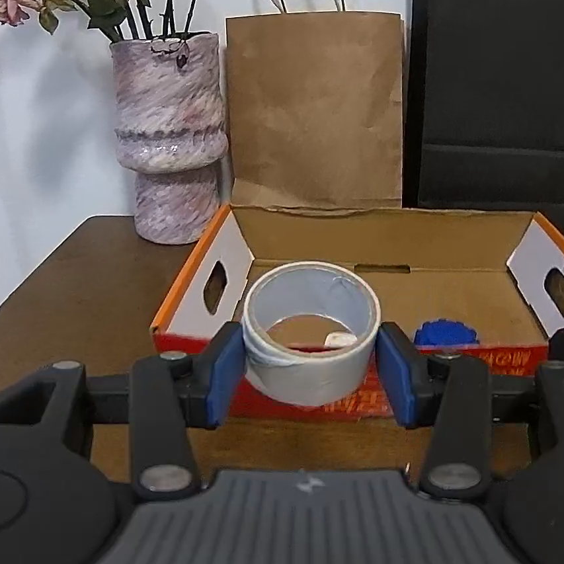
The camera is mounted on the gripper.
[request] For the tape roll to reach the brown paper bag at (313, 82), which depth direction relative to the camera is needed: farther or closer?
[reply] farther
[request] The tape roll is fixed in place; which horizontal direction should the black paper bag at (518, 92) be shifted to reach it?
[reply] left
[request] Is the tape roll too wide for fingers limited to a 2 centimeters opening? True or false?
[reply] true
[request] Would the cardboard box at (504, 274) have to shift to the right or to the left to be centred horizontally in the shot?
[reply] left
